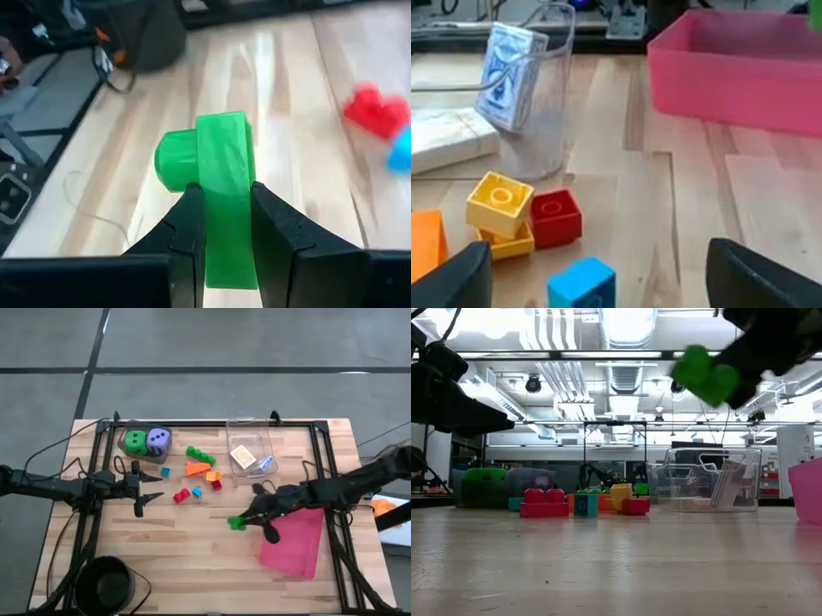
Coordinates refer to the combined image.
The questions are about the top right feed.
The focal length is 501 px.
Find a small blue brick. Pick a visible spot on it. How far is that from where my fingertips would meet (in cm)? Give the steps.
Where the fingertips would meet: pixel (603, 260), depth ≈ 11.0 cm
Small blue brick: pixel (584, 287), depth ≈ 24.8 cm
Ahead = object depth - fingertip depth = 24.8 - 11.0 = 13.8 cm
Right of the fingertips ≈ 0.3 cm
Down from the fingertips ≈ 3.8 cm
Total distance = sqrt(ahead^2 + right^2 + down^2) = sqrt(13.8^2 + 0.3^2 + 3.8^2) = 14.3 cm
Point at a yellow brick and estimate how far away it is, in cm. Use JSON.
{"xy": [499, 205], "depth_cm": 29.8}
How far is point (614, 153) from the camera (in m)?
0.436
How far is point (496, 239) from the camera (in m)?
0.302
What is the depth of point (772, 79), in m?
0.437
